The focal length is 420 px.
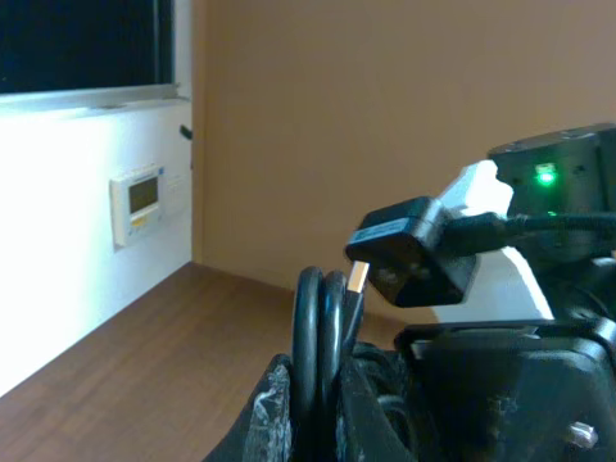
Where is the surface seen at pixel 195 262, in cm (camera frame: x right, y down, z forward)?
(-27.0, 7.6, 101.5)

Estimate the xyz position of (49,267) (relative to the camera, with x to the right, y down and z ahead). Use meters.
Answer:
(-0.386, 0.054, 0.632)

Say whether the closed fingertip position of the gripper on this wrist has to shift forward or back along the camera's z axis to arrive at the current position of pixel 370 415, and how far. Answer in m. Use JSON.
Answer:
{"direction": "back", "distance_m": 0.029}

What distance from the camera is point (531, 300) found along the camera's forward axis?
0.161 m

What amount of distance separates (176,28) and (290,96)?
27.7 centimetres

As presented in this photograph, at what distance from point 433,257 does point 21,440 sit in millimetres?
625

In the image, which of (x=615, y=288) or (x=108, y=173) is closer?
(x=615, y=288)

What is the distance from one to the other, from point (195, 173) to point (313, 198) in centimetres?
27.9

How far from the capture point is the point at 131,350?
0.715m

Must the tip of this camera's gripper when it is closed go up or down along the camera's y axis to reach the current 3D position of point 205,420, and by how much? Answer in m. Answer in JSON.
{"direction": "down", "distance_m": 0.238}

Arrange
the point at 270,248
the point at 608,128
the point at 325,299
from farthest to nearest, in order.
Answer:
the point at 270,248 > the point at 608,128 > the point at 325,299

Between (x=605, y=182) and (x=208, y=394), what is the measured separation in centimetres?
60.8

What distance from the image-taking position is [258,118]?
83.7 centimetres

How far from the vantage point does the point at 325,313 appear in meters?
0.096

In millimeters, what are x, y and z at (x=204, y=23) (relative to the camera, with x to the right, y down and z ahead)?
(-200, -403, 813)

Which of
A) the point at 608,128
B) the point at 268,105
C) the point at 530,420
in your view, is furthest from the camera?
the point at 268,105

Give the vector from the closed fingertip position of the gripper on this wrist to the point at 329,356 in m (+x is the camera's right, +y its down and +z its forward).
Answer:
(0.002, -0.007, -0.005)

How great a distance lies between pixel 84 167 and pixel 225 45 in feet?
1.177

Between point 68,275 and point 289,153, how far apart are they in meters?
0.443

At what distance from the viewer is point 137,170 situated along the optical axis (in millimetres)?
761

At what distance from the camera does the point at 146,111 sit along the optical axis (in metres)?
0.756

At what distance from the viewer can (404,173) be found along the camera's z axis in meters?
0.769

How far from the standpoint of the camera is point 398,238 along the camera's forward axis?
0.155 m

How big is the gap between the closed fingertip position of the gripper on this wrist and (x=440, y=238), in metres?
0.084

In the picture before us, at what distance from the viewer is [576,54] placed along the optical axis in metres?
0.611

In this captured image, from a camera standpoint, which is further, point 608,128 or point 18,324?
point 18,324

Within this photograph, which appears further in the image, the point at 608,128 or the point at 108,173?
the point at 108,173
